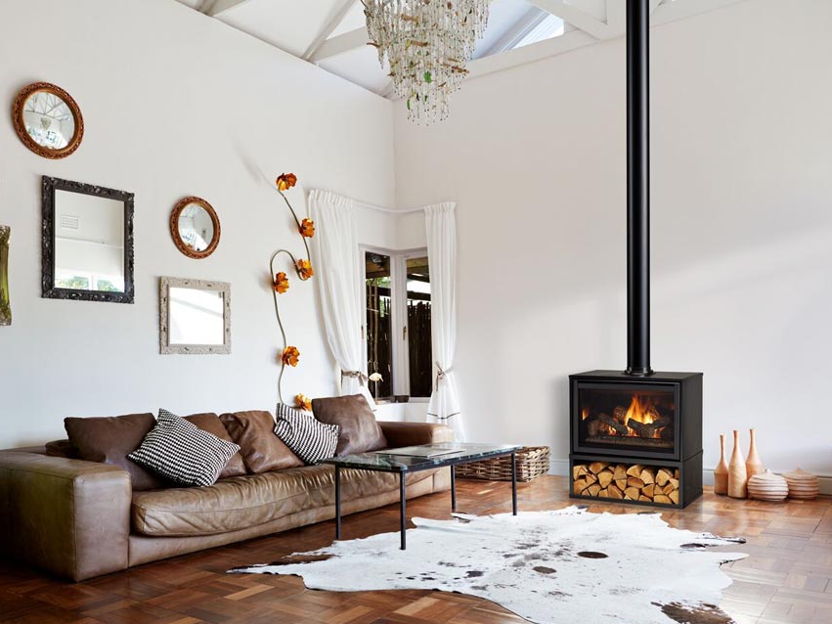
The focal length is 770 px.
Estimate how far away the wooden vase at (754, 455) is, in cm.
539.8
